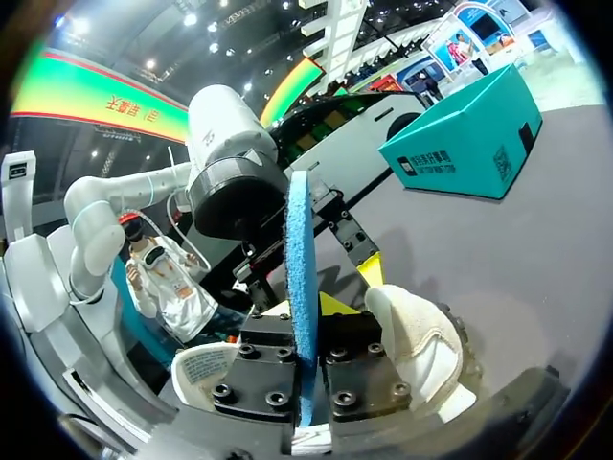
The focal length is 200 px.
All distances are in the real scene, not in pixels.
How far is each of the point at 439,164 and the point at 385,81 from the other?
24.339ft

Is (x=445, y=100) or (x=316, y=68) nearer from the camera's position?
(x=445, y=100)

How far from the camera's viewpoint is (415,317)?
0.08 meters

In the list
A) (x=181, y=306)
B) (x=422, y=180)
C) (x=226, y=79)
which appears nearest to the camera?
(x=422, y=180)

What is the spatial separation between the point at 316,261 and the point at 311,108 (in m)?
2.27

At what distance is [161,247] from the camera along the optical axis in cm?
103.3

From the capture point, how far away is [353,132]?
7.774 feet

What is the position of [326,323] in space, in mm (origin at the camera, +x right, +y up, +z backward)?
(6, -45, -81)

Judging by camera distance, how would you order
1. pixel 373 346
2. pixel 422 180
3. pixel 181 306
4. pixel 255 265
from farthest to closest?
pixel 181 306 → pixel 422 180 → pixel 255 265 → pixel 373 346

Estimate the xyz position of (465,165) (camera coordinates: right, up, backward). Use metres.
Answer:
(0.236, 0.085, -0.238)

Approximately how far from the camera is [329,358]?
0.06 meters

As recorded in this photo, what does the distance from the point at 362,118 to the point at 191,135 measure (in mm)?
2558

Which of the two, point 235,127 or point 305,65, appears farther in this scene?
point 305,65

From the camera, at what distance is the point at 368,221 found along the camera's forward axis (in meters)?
0.56

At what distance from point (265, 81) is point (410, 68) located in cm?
508.6

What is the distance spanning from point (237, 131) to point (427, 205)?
37.3 cm

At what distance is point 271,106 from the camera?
5.71 metres

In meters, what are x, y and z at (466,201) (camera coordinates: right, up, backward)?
(0.263, 0.033, -0.269)

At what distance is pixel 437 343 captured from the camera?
71mm

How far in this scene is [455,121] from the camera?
194 mm

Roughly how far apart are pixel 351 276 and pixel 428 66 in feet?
26.77

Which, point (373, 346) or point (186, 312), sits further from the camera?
point (186, 312)

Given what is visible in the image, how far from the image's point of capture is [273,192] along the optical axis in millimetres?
157
